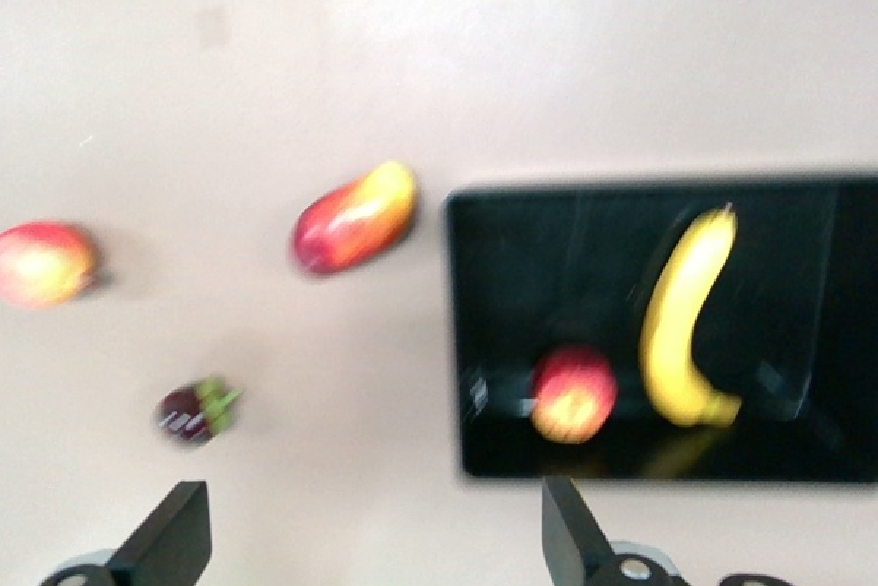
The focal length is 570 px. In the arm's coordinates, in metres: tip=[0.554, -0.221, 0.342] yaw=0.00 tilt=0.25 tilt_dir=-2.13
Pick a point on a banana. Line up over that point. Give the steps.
Banana: at (681, 395)
Spot straight below the gripper: (457, 228)
Error right in the picture ≈ 0.196 m
Error up in the picture ≈ -0.139 m
Picture right, in the arm's axes = (cos(yaw), sin(yaw)) = (cos(0.00), sin(0.00)) = (1.000, 0.000)
Picture up, in the arm's axes = (-sin(yaw), cos(yaw)) = (0.000, 1.000)
Move = error right × picture right + error up × picture up = 0.196 × (1.000, 0.000) + (-0.139) × (0.000, 1.000) = (0.196, -0.139) m
Target = tip + move = (0.554, -0.221) + (0.196, -0.139) = (0.750, -0.360) m
Length of the move = √(0.196² + (-0.139)²) = 0.240 m
Lined up before the move (within 0.02 m)? 0.240 ≥ 0.02, so no
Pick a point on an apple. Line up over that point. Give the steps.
Apple: at (574, 377)
Spot straight below the gripper: (457, 228)
Error right in the picture ≈ 0.100 m
Error up in the picture ≈ -0.112 m
Picture right, in the arm's axes = (cos(yaw), sin(yaw)) = (cos(0.00), sin(0.00)) = (1.000, 0.000)
Picture up, in the arm's axes = (-sin(yaw), cos(yaw)) = (0.000, 1.000)
Move = error right × picture right + error up × picture up = 0.100 × (1.000, 0.000) + (-0.112) × (0.000, 1.000) = (0.100, -0.112) m
Target = tip + move = (0.554, -0.221) + (0.100, -0.112) = (0.654, -0.333) m
Length of the move = √(0.100² + (-0.112)²) = 0.150 m
Lined up before the move (within 0.02 m)? 0.150 ≥ 0.02, so no
